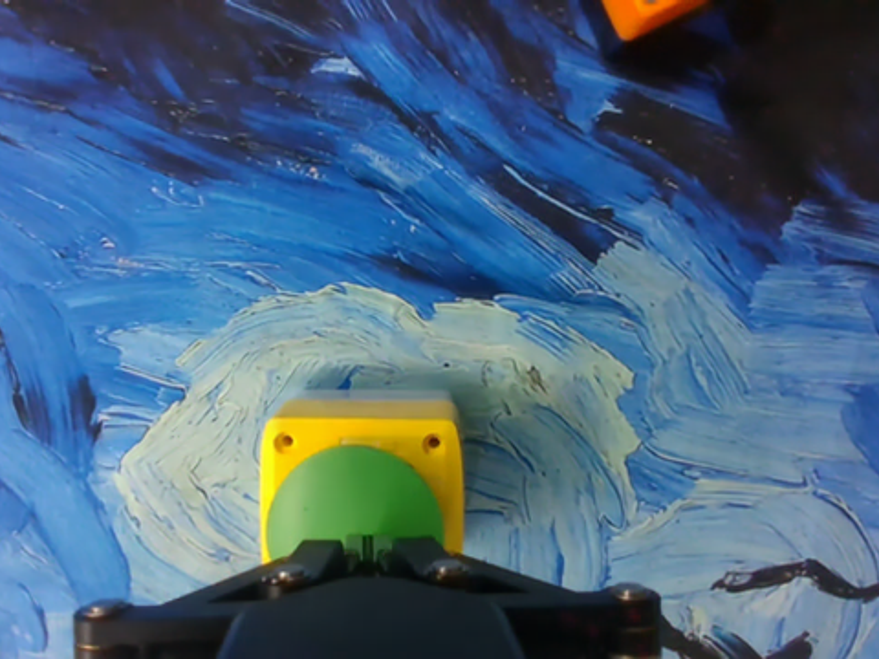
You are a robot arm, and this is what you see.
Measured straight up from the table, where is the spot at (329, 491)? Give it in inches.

around 3.3 inches

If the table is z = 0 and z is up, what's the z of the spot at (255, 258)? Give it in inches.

around 0.0 inches

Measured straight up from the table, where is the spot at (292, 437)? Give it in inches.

around 2.5 inches

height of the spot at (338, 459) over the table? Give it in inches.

around 3.3 inches

